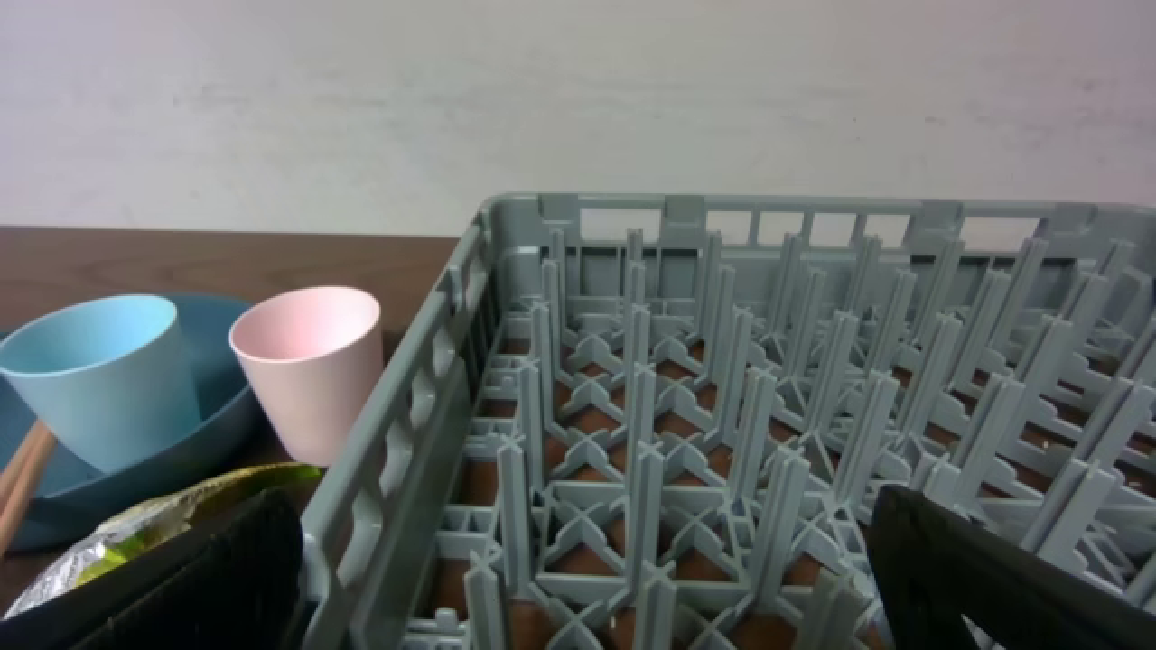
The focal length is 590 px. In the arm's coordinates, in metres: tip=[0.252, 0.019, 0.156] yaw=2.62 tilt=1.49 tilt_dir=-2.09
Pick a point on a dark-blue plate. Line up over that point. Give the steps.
Dark-blue plate: at (82, 495)
Going straight down, the gripper lands: below the image
Error right in the image ≈ -0.225 m
Error up in the image ≈ 0.120 m
Image right, in the arm's axes = (cos(yaw), sin(yaw)) = (cos(2.62), sin(2.62)) = (-0.867, 0.498)
Image up, in the arm's axes = (-sin(yaw), cos(yaw)) = (-0.498, -0.867)
Move = error right × image right + error up × image up = -0.225 × (-0.867, 0.498) + 0.120 × (-0.498, -0.867) = (0.135, -0.216) m
New position = tip + move = (0.252, 0.019) + (0.135, -0.216) = (0.387, -0.197) m
Length of the move = √(0.135² + (-0.216)²) = 0.255 m
Lined up to begin with (within 0.02 m)? 0.255 ≥ 0.02, so no
